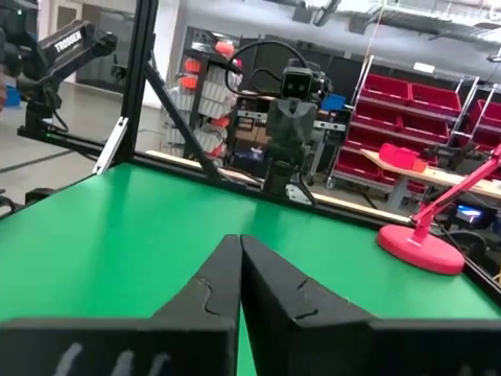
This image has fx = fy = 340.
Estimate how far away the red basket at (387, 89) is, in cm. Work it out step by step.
True size ≈ 46.6 cm
Edges: (365, 84), (410, 94)
Apparent size = √((410 - 365)² + (94 - 84)²) = 46 px
Depth = focal length × true size / apparent size = 340 × 46.6 / 46 = 344.4 cm
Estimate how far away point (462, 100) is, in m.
3.694
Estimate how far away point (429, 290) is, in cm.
51.7
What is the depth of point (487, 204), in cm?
283.1
